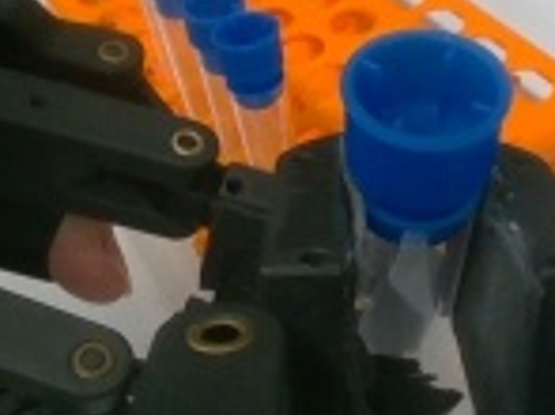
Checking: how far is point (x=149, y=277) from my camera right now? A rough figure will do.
approximately 30 centimetres

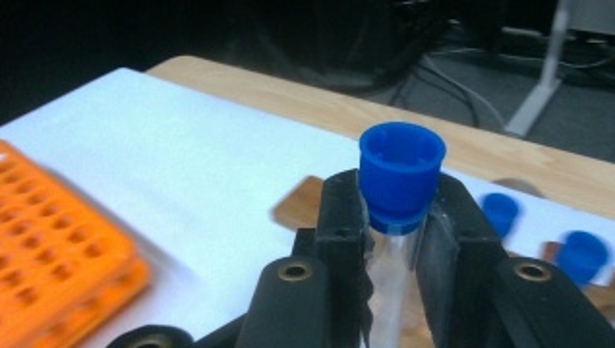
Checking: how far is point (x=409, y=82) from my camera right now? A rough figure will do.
approximately 176 centimetres

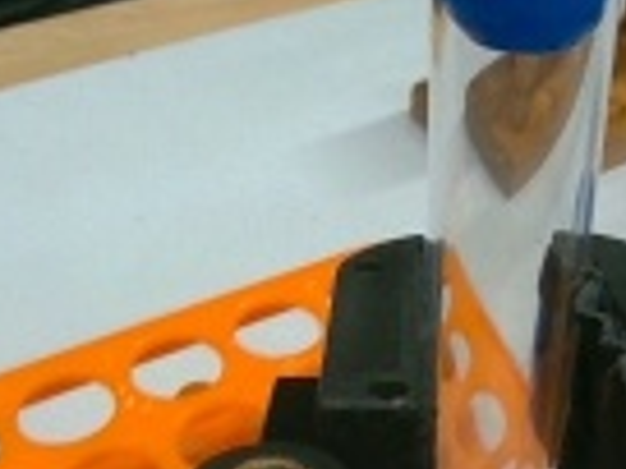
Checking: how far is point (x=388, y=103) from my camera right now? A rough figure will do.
approximately 39 centimetres

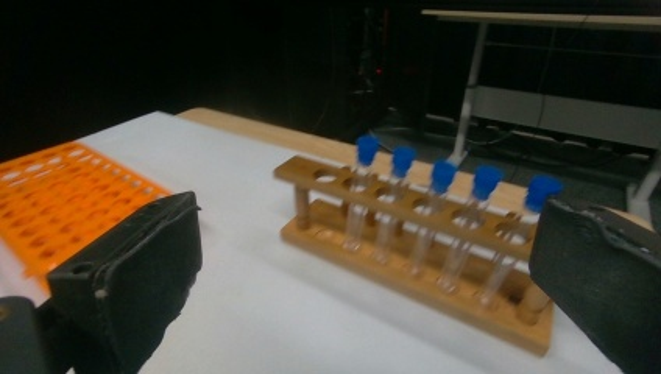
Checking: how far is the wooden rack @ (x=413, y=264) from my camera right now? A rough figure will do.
approximately 29 centimetres

